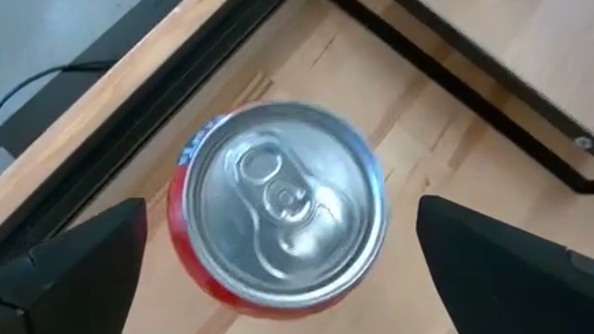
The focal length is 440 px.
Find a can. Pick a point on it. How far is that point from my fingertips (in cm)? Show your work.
Where the fingertips would meet: pixel (286, 219), depth ~ 11.0 cm
Can: pixel (279, 205), depth ~ 11.4 cm
Ahead = object depth - fingertip depth = 11.4 - 11.0 = 0.4 cm
Right of the fingertips ~ -0.1 cm
Down from the fingertips ~ -0.3 cm
Distance = sqrt(ahead**2 + right**2 + down**2) = sqrt(0.4**2 + (-0.1)**2 + (-0.3)**2) = 0.5 cm
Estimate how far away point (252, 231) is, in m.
0.114
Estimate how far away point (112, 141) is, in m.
0.230
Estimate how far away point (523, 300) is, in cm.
7.2
